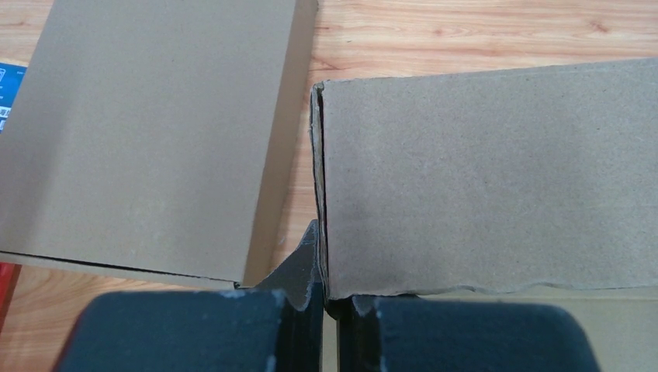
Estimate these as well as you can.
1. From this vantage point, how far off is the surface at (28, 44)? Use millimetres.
316 mm.
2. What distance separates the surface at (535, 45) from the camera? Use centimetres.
30.4 cm.
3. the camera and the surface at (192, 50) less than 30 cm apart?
Yes.
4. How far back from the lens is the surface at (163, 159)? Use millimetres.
217 mm.
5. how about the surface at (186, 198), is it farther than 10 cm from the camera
Yes.
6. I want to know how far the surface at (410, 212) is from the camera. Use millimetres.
87 mm.
